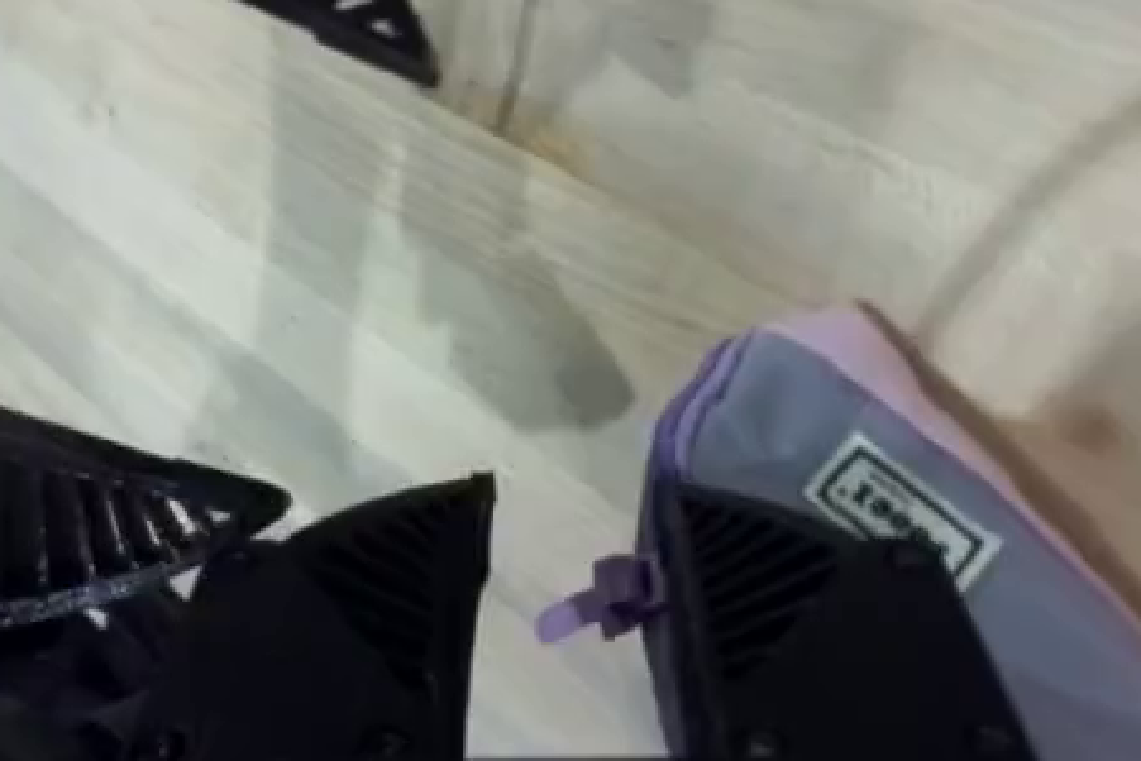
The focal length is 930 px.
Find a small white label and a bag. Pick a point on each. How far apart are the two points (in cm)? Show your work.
Small white label: pixel (866, 491), depth ≈ 20.7 cm
Bag: pixel (803, 426), depth ≈ 21.6 cm
Offset in the image plane ≈ 1.9 cm
Depth offset = 21.6 - 20.7 = 0.9 cm
Distance = sqrt(offset in the image plane^2 + depth offset^2) = sqrt(1.9^2 + 0.9^2) = 2.1 cm
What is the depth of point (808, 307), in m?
0.26
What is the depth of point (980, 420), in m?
0.24
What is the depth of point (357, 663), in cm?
12.5
